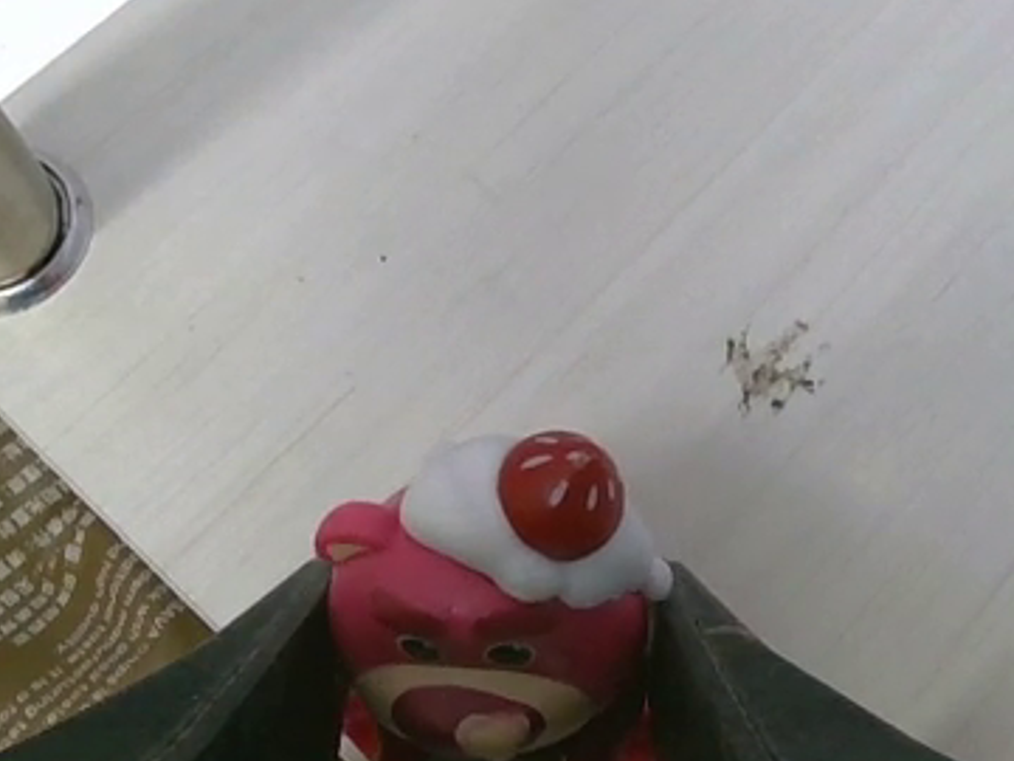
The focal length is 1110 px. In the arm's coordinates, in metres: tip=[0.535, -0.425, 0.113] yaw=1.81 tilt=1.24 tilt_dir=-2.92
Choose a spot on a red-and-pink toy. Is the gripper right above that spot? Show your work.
Red-and-pink toy: pixel (494, 590)
Going straight down, the gripper lands at: (495, 589)
Error right in the image ≈ 0.000 m
Error up in the image ≈ -0.006 m
Image right, in the arm's axes = (cos(yaw), sin(yaw)) = (cos(1.81), sin(1.81)) = (-0.237, 0.972)
Image up, in the arm's axes = (-sin(yaw), cos(yaw)) = (-0.972, -0.237)
Move = error right × image right + error up × image up = 0.000 × (-0.237, 0.972) + (-0.006) × (-0.972, -0.237) = (0.006, 0.001) m
Target = tip + move = (0.535, -0.425) + (0.006, 0.001) = (0.541, -0.424) m
Length of the move = √(0.006² + 0.001²) = 0.006 m
Lined up (within 0.02 m)? 0.006 < 0.02, so yes
